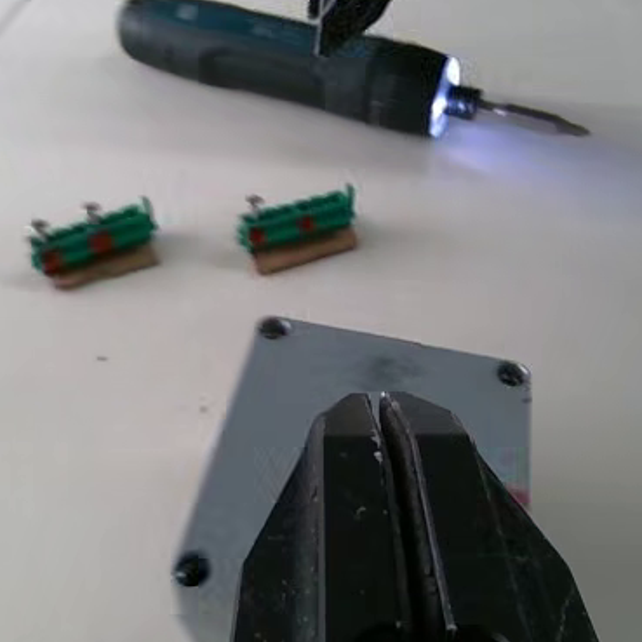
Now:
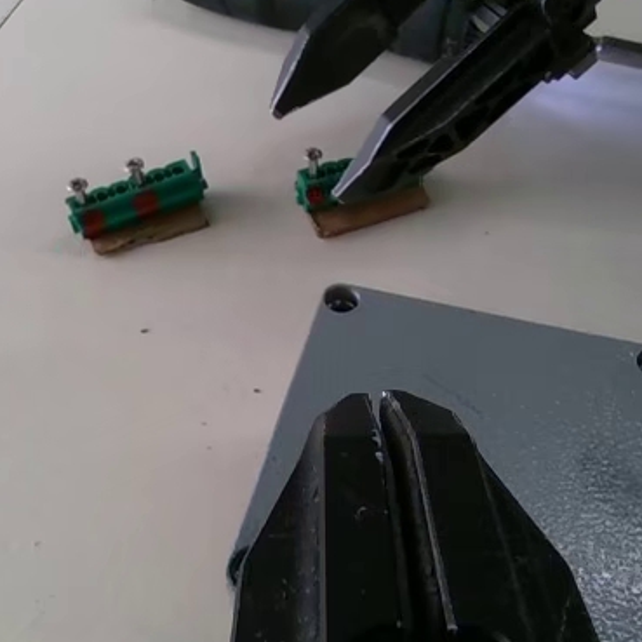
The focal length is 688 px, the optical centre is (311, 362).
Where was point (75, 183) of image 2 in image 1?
[36, 224]
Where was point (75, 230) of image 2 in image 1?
[35, 266]
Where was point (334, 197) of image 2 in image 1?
[274, 238]
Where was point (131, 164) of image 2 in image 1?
[87, 207]
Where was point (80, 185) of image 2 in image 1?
[41, 225]
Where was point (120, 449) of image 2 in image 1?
[78, 462]
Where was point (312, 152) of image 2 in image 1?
[253, 198]
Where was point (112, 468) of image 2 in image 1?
[71, 479]
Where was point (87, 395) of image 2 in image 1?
[47, 415]
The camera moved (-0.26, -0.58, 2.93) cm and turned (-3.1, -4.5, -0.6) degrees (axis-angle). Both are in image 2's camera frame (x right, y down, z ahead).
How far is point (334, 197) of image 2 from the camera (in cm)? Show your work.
In image 1: (274, 238)
Lens distortion: small
Corrected for the turn = (274, 238) rotated by (3.1, 4.5, 0.6) degrees = (329, 199)
Parallax in x = 329 - 334 = -5 px, too small to triangulate
Depth by eye ~ 23.9 cm
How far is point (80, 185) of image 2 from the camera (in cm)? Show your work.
In image 1: (41, 225)
Lens distortion: small
Corrected for the turn = (41, 225) rotated by (3.1, 4.5, 0.6) degrees = (100, 188)
Parallax in x = 100 - 80 = 20 px
Pixels from centre = 100 - 311 = -211 px
Depth = (focal length * move right - pixels from centre * move ahead) / parallax = (688 * (-0.26) - (-211) * 2.93) / 20 = (-178.88 - (-618.23)) / 20 = 439.35 / 20 = 22.0 cm
